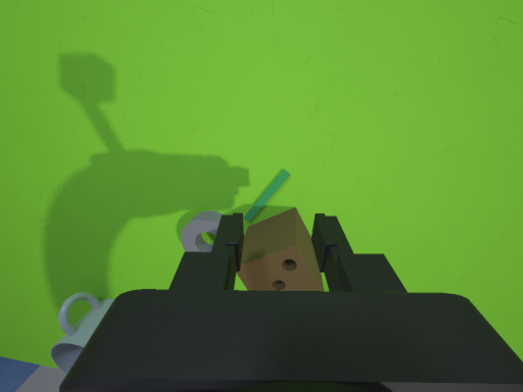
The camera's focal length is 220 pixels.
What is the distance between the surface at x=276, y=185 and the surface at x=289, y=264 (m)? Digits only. 0.083
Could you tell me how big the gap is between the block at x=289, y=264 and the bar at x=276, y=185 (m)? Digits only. 0.006
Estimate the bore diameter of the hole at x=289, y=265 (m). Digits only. 0.013
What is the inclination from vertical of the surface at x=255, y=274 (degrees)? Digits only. 90
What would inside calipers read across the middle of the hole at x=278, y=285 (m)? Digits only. 0.012
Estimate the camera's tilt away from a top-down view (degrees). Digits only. 23
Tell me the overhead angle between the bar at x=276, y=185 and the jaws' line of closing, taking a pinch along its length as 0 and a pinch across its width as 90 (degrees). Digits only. 53
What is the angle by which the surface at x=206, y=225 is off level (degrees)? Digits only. 1
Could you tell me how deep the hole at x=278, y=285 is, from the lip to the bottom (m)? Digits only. 0.009
